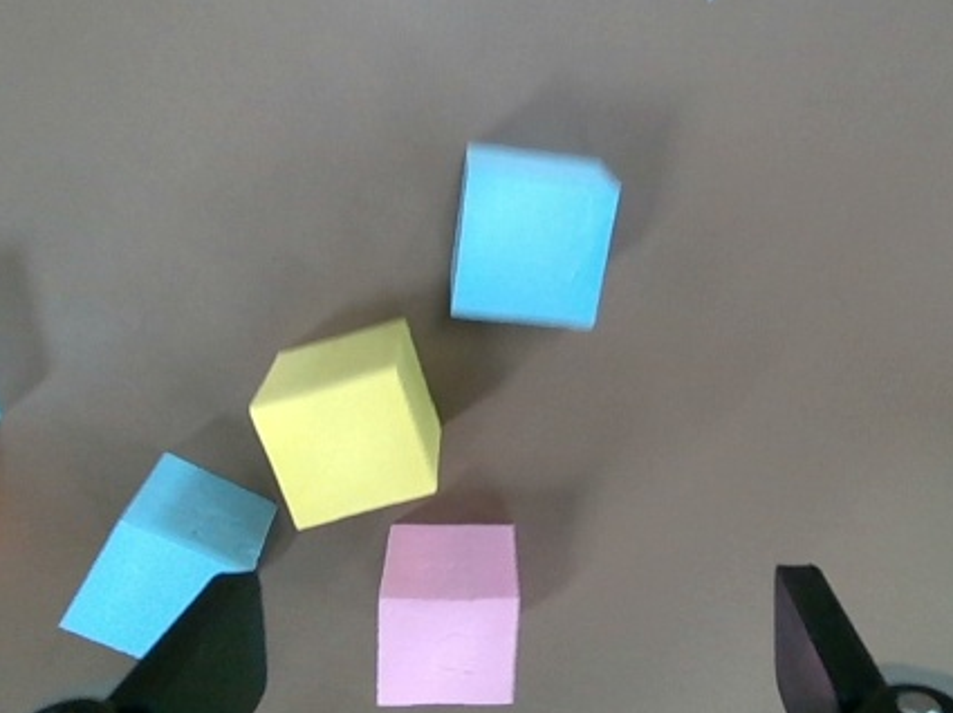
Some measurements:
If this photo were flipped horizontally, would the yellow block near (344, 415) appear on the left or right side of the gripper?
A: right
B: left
A
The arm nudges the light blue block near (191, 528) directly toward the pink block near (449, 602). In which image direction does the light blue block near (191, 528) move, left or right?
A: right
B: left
A
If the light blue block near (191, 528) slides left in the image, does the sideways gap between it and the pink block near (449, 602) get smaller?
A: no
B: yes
A
